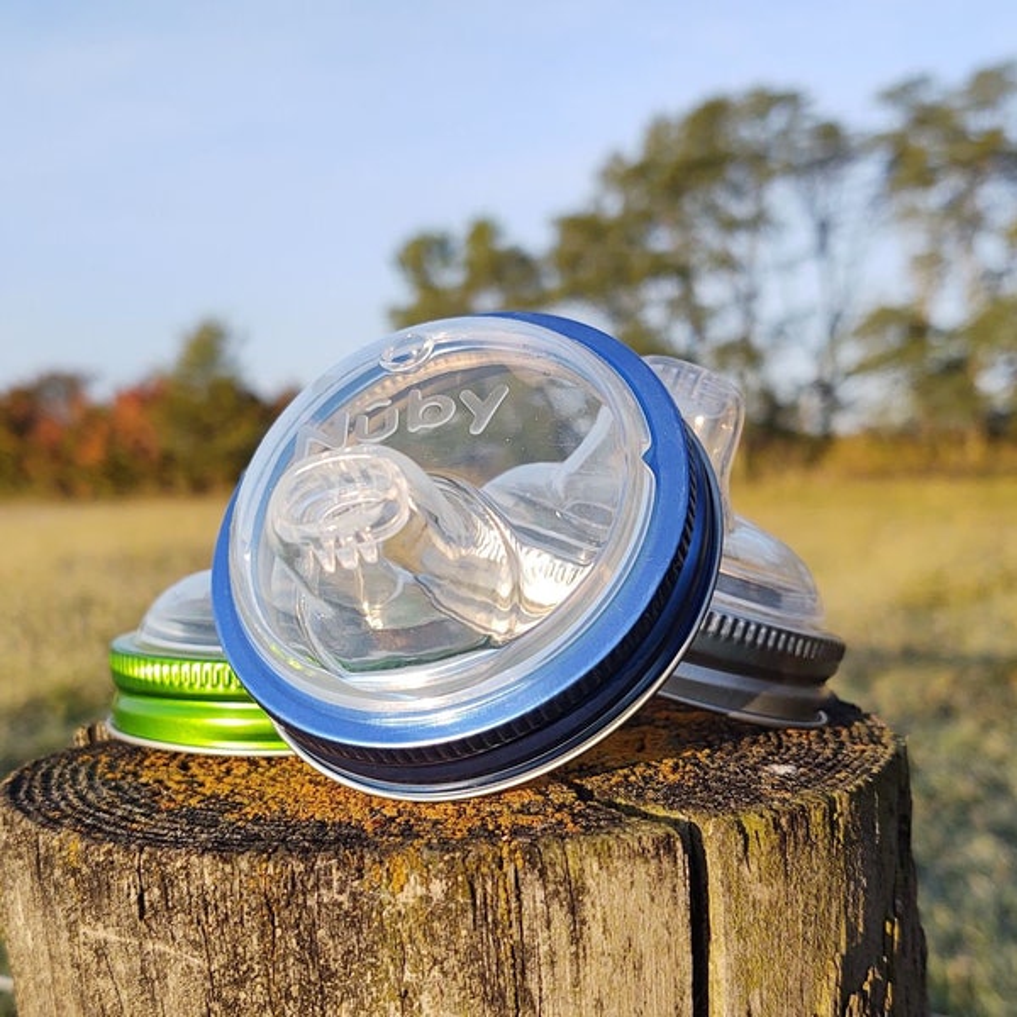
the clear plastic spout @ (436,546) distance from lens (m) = 0.229
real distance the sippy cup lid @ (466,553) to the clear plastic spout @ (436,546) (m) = 0.005
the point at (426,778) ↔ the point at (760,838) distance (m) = 0.045
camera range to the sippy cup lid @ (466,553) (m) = 0.233
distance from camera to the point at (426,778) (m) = 0.223
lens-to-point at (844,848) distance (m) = 0.229
